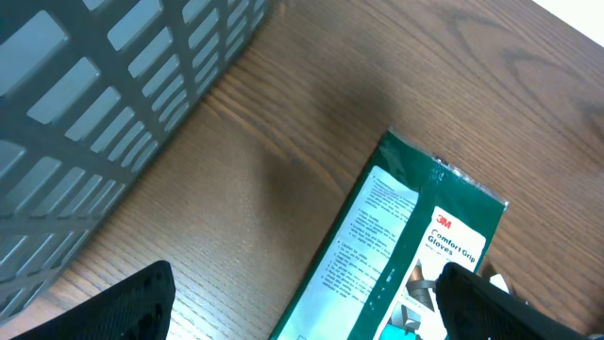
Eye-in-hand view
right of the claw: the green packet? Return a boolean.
True
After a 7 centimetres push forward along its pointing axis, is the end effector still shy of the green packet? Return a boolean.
True
